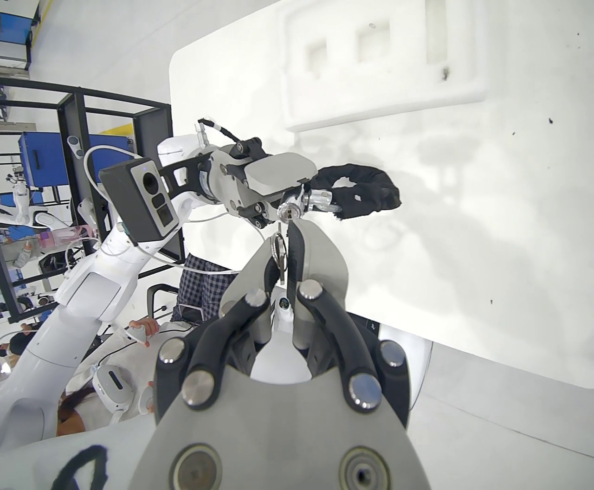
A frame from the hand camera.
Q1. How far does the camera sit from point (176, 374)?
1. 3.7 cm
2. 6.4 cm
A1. 2.

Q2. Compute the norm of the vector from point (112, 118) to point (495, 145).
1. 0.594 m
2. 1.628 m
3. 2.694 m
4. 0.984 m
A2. 3.

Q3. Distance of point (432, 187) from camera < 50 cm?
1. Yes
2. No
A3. 1.

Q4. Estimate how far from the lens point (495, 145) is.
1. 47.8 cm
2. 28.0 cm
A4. 2.

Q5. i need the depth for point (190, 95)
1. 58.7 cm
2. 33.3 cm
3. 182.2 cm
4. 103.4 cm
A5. 1.

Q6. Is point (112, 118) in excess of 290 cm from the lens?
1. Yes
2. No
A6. 2.

